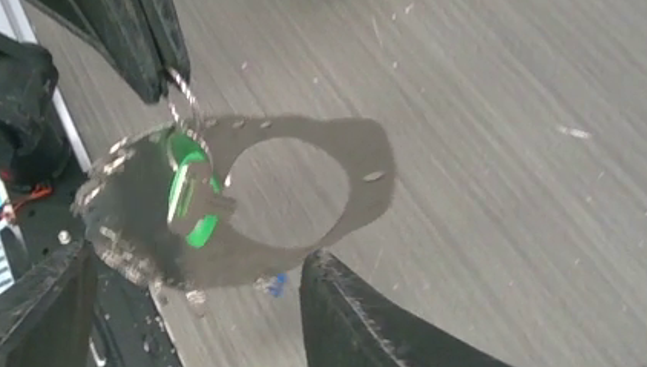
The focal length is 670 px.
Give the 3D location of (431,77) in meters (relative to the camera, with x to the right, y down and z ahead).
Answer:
(0.093, -0.095, 0.618)

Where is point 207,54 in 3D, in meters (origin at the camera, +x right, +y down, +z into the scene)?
(-0.113, -0.124, 0.632)

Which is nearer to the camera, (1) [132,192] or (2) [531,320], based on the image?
(1) [132,192]

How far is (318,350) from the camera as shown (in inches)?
4.90

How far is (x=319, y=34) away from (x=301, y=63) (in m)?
0.037

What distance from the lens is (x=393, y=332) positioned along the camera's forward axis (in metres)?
0.096

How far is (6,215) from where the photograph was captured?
553mm

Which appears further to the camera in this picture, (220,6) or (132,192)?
(220,6)

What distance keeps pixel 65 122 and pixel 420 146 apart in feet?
1.067

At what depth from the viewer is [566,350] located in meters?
0.513

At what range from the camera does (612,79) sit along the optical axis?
61.6 centimetres

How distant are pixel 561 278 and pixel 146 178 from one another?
1.397ft

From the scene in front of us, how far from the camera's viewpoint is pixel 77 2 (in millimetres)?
191

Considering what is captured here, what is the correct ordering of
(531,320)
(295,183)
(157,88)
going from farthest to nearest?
(295,183)
(531,320)
(157,88)

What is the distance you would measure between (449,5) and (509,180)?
18.7 centimetres

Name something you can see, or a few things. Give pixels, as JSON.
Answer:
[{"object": "green key", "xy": [187, 189]}, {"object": "keyring", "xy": [108, 206]}]

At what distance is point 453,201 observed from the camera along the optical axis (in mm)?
564

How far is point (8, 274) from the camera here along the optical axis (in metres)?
0.530
